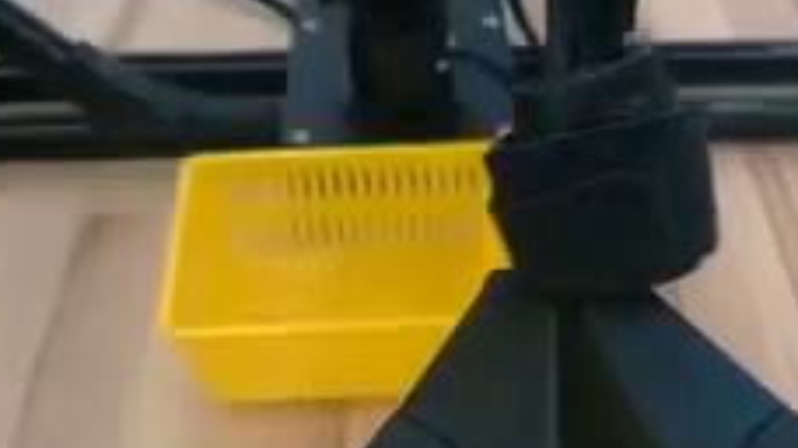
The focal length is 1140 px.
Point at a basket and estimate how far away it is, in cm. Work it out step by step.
Pixel: (334, 243)
Endpoints: (329, 151), (337, 396)
Size in the image = sqrt((337 - 329)^2 + (396 - 151)^2) = 245 px
Physical size ≈ 11.3 cm
Distance = focal length * physical size / size in the image = 1140 * 11.3 / 245 = 52.6 cm
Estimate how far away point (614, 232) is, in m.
0.094
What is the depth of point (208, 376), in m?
0.462
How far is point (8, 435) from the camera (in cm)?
46.7
